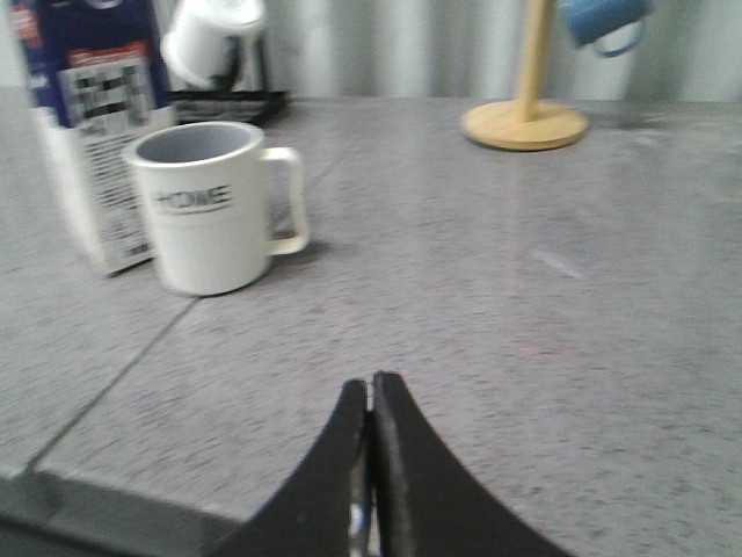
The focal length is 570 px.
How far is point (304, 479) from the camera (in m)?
0.078
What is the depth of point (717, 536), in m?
0.214
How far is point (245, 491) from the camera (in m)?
0.247
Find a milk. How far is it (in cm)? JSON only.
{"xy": [99, 151], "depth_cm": 37.8}
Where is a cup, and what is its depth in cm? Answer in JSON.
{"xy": [208, 210], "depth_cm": 34.6}
